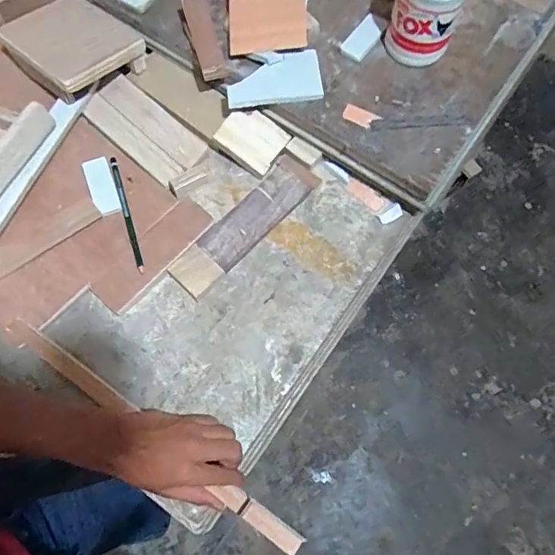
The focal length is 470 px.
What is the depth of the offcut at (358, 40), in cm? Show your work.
Edge pixels: (373, 16), (341, 53)
True size ≈ 6.3 cm
Size in pixels = √((373 − 341)² + (53 − 16)²) = 49 px
Depth = focal length × true size / size in pixels = 470 × 6.3 / 49 = 60.4 cm
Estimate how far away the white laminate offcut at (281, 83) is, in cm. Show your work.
Edge pixels: (226, 88), (321, 77)
True size ≈ 11.9 cm
Size in pixels = √((321 − 226)² + (88 − 77)²) = 96 px
Depth = focal length × true size / size in pixels = 470 × 11.9 / 96 = 58.3 cm
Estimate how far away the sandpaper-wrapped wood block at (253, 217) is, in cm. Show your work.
Edge pixels: (182, 287), (305, 166)
True size ≈ 21.2 cm
Size in pixels = √((305 − 182)² + (287 − 166)²) = 173 px
Depth = focal length × true size / size in pixels = 470 × 21.2 / 173 = 57.6 cm
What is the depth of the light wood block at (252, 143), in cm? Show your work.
Edge pixels: (224, 119), (276, 157)
True size ≈ 8.2 cm
Size in pixels = √((276 − 224)² + (157 − 119)²) = 64 px
Depth = focal length × true size / size in pixels = 470 × 8.2 / 64 = 60.2 cm
